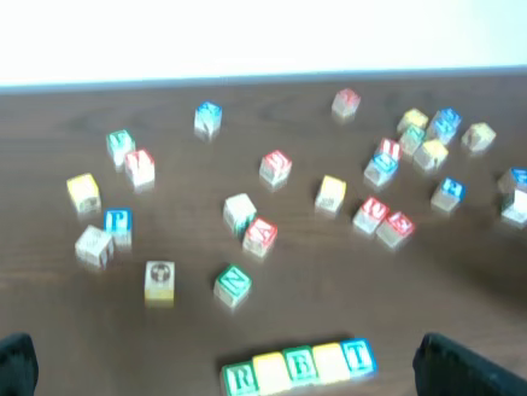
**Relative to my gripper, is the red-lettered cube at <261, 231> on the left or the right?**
right

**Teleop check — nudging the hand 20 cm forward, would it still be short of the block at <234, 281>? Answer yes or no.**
yes

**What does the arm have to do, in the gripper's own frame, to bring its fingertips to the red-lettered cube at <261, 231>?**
right: 4.5 cm, down: 14.4 cm, forward: 33.4 cm

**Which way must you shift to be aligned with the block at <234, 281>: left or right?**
right

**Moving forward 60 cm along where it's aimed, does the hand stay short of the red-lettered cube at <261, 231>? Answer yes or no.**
no

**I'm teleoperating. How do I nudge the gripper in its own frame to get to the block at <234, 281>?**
right: 1.3 cm, down: 17.2 cm, forward: 27.3 cm

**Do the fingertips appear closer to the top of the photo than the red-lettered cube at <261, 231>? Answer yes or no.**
no

